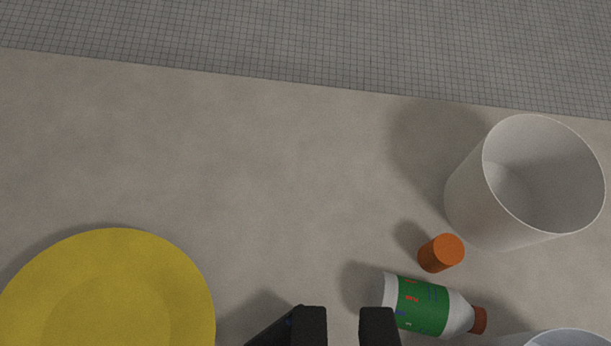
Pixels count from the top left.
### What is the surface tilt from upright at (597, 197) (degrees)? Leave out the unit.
4

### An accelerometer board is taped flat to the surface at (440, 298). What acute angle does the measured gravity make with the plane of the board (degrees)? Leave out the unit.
73

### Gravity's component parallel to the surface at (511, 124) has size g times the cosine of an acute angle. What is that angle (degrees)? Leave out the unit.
4

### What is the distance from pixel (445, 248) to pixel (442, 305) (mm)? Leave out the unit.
65

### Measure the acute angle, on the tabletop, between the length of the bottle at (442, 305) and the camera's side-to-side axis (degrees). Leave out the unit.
12

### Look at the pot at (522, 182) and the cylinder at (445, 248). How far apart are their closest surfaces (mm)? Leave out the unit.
29

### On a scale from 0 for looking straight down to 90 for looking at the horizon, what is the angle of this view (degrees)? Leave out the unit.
24

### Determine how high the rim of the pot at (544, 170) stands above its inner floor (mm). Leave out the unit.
112

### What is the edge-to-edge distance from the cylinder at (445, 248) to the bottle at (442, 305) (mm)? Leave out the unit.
19

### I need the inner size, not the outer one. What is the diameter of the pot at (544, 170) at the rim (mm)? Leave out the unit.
138

